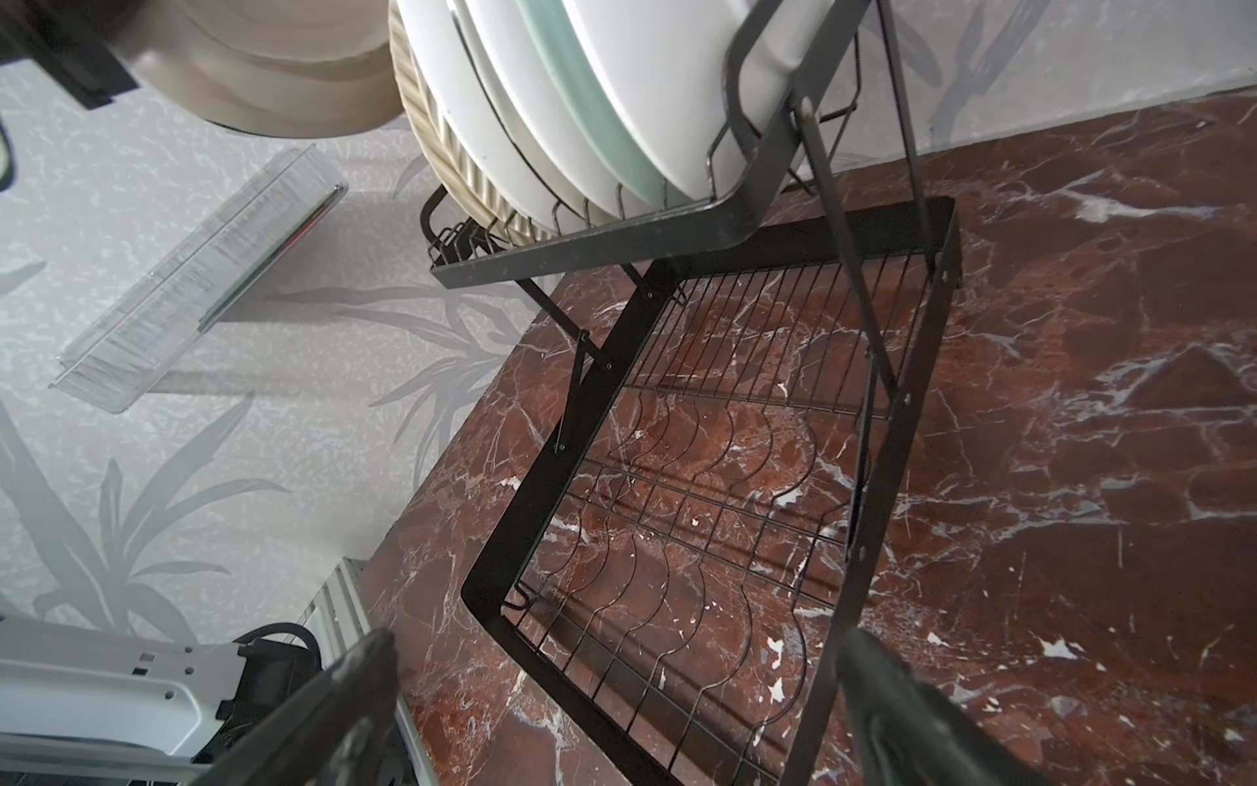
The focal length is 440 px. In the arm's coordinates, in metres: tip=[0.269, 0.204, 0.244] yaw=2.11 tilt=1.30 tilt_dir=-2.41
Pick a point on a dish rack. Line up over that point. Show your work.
Dish rack: at (670, 580)
Going straight down, the gripper lands at: (873, 778)
Gap right in the image ≈ -0.110 m
Gap up in the image ≈ 0.124 m
Image right, in the arm's axes = (cos(yaw), sin(yaw)) = (cos(2.11), sin(2.11)) = (-0.513, 0.858)
Image up, in the arm's axes = (-sin(yaw), cos(yaw)) = (-0.858, -0.513)
Move = gap right * image right + gap up * image up = -0.110 * (-0.513, 0.858) + 0.124 * (-0.858, -0.513) = (-0.050, -0.158) m
New position = tip + move = (0.269, 0.204) + (-0.050, -0.158) = (0.219, 0.046) m
Length of the move = sqrt((-0.050)^2 + (-0.158)^2) = 0.166 m
Lined up already (within 0.02 m)? 0.166 >= 0.02, so no
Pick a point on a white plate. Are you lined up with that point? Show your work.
White plate: at (652, 44)
Going straight down, the gripper lands at: (873, 778)
Gap right in the image ≈ 0.052 m, after correcting for the viewing angle (in raw pixels, the point is left of the landing spot)
Gap up in the image ≈ 0.134 m
Image right, in the arm's axes = (cos(yaw), sin(yaw)) = (cos(2.11), sin(2.11)) = (-0.513, 0.858)
Image up, in the arm's axes = (-sin(yaw), cos(yaw)) = (-0.858, -0.513)
Move = gap right * image right + gap up * image up = 0.052 * (-0.513, 0.858) + 0.134 * (-0.858, -0.513) = (-0.142, -0.024) m
New position = tip + move = (0.269, 0.204) + (-0.142, -0.024) = (0.127, 0.180) m
Length of the move = sqrt((-0.142)^2 + (-0.024)^2) = 0.144 m
Lined up (within 0.02 m)? 0.144 >= 0.02, so no
